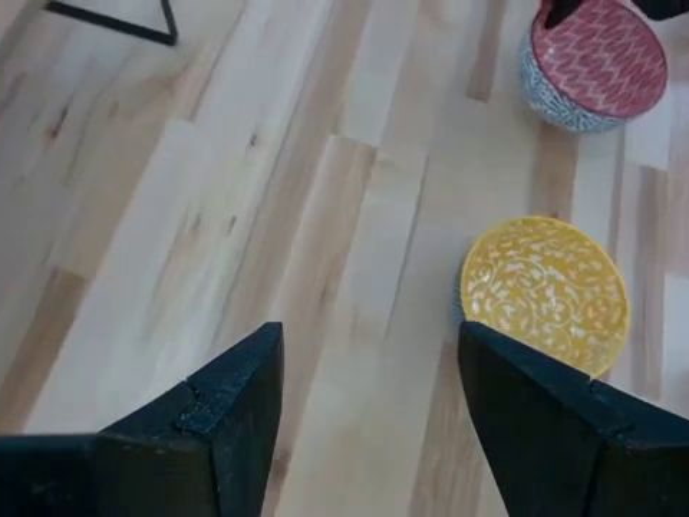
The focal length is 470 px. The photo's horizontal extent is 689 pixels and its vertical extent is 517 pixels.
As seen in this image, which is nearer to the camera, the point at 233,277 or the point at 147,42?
the point at 233,277

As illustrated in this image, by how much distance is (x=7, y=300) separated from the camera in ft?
1.06

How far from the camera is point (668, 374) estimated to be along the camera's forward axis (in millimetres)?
379

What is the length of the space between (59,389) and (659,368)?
45.5cm

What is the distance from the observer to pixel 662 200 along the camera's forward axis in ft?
1.44

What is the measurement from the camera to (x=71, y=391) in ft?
1.01

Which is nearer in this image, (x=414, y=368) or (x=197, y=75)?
(x=414, y=368)

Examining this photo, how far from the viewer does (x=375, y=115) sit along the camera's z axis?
422 mm

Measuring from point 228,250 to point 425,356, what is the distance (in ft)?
0.56

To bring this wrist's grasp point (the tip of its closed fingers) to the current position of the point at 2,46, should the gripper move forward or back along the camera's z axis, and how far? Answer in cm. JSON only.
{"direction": "forward", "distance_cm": 11.6}

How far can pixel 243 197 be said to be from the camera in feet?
1.23

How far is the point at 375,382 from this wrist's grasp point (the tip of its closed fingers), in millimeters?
243

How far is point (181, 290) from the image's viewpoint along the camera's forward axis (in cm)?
34.3

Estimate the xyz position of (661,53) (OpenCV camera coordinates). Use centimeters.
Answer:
(27.2, -17.6, 40.6)

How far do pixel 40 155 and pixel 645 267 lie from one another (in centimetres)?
51.6

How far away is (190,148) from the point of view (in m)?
0.38

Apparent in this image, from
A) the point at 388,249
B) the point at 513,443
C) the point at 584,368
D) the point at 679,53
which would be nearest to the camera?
the point at 513,443

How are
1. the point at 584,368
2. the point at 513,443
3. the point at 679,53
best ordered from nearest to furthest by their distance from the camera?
1. the point at 513,443
2. the point at 584,368
3. the point at 679,53

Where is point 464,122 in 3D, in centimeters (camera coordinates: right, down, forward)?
(11.0, -12.5, 43.4)

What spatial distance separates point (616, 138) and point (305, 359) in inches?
14.43

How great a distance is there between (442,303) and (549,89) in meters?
0.21

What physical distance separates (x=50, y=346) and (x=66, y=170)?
14.1 cm

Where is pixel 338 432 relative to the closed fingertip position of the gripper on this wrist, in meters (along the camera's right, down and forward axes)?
(-0.011, 0.103, 0.217)

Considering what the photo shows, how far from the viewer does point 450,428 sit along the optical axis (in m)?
0.34

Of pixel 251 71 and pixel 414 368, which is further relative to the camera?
pixel 251 71

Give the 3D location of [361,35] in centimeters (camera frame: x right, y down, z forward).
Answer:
(1.5, -21.6, 45.1)

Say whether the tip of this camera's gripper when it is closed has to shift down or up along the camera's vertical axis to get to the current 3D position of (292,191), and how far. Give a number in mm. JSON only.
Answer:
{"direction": "up", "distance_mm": 75}
